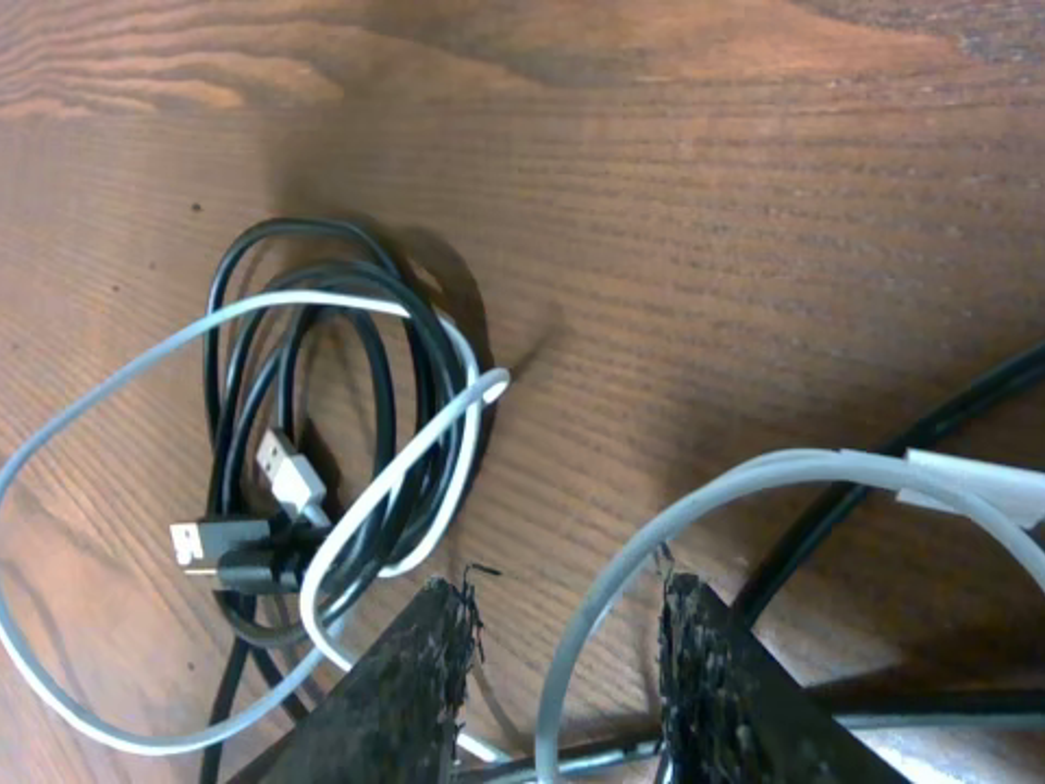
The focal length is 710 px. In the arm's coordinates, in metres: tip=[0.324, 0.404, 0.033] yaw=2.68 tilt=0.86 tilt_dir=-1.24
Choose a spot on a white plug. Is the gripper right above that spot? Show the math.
White plug: at (1019, 491)
Spot straight below the gripper: (619, 628)
Gap right in the image ≈ 0.052 m
Gap up in the image ≈ 0.021 m
Image right, in the arm's axes = (cos(yaw), sin(yaw)) = (cos(2.68), sin(2.68)) = (-0.895, 0.445)
Image up, in the arm's axes = (-sin(yaw), cos(yaw)) = (-0.445, -0.895)
Move = gap right · image right + gap up · image up = 0.052 · (-0.895, 0.445) + 0.021 · (-0.445, -0.895) = (-0.056, 0.004) m
Goal = tip + move = (0.324, 0.404) + (-0.056, 0.004) = (0.268, 0.408) m
Distance to move = √((-0.056)² + 0.004²) = 0.056 m
Lined up (within 0.02 m)? 0.056 ≥ 0.02, so no
